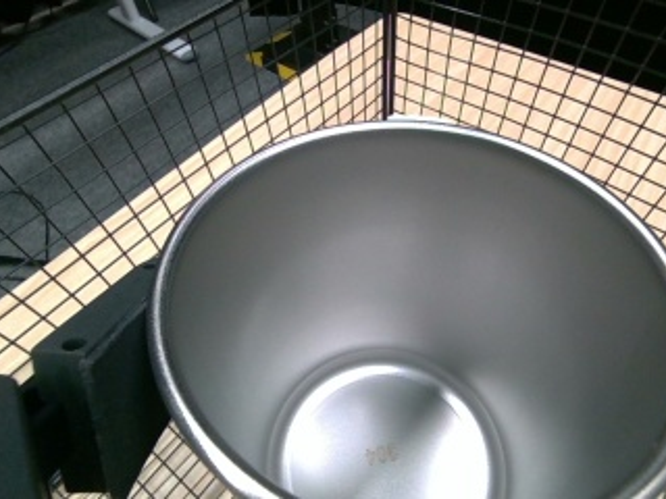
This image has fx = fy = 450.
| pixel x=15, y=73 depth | 168.2 cm |
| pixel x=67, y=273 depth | 31.9 cm |
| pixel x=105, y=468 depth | 6.8 cm |
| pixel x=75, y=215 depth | 125.4 cm |
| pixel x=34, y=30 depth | 187.1 cm |
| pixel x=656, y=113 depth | 36.6 cm |
